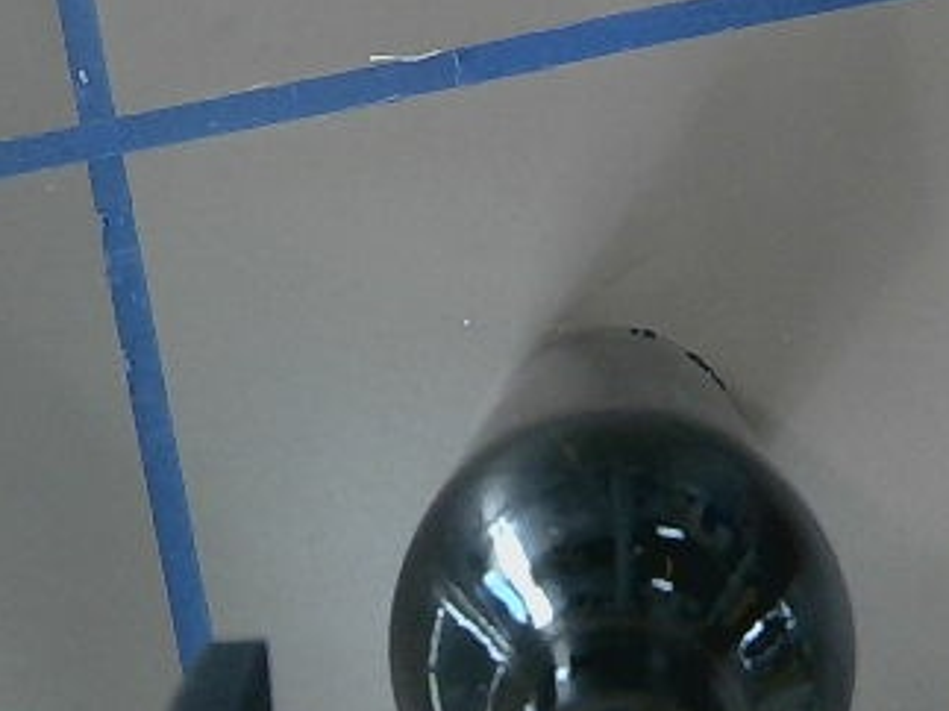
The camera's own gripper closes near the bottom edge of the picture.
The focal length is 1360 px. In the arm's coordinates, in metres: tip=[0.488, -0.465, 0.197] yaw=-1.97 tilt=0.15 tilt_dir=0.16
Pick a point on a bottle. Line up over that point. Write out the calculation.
Bottle: pixel (618, 606)
Where the gripper would land: (620, 681)
Gap right in the image ≈ -0.001 m
Gap up in the image ≈ 0.001 m
Image right, in the arm's axes = (cos(yaw), sin(yaw)) = (cos(-1.97), sin(-1.97)) = (-0.389, -0.921)
Image up, in the arm's axes = (-sin(yaw), cos(yaw)) = (0.921, -0.389)
Move = gap right × image right + gap up × image up = -0.001 × (-0.389, -0.921) + 0.001 × (0.921, -0.389) = (0.001, 0.001) m
Goal = tip + move = (0.488, -0.465) + (0.001, 0.001) = (0.489, -0.464) m
Distance to move = √(0.001² + 0.001²) = 0.001 m
Lined up already (within 0.02 m)? 0.001 < 0.02, so yes
